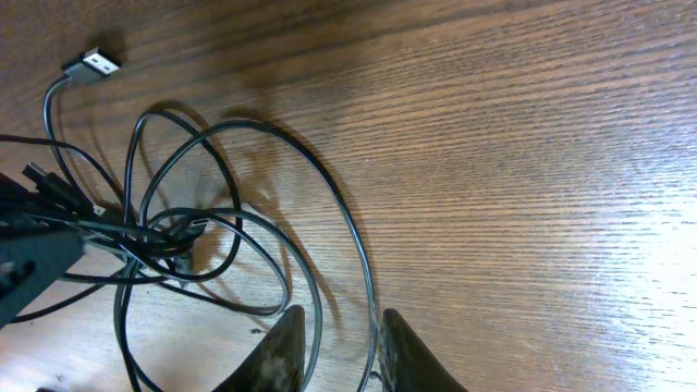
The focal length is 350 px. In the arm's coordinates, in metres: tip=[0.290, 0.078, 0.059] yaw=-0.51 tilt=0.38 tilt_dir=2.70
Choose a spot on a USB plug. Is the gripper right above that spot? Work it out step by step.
USB plug: pixel (95, 64)
Going straight down, the gripper lands at: (407, 209)
Error right in the picture ~ -0.161 m
Error up in the picture ~ 0.054 m
Picture right, in the arm's axes = (cos(yaw), sin(yaw)) = (cos(-0.51), sin(-0.51)) = (0.873, -0.488)
Picture up, in the arm's axes = (-sin(yaw), cos(yaw)) = (0.488, 0.873)
Move = error right * picture right + error up * picture up = -0.161 * (0.873, -0.488) + 0.054 * (0.488, 0.873) = (-0.114, 0.126) m
Goal = tip + move = (0.290, 0.078) + (-0.114, 0.126) = (0.176, 0.204) m
Distance to move = sqrt((-0.114)**2 + 0.126**2) = 0.170 m
Lined up (within 0.02 m)? 0.170 >= 0.02, so no
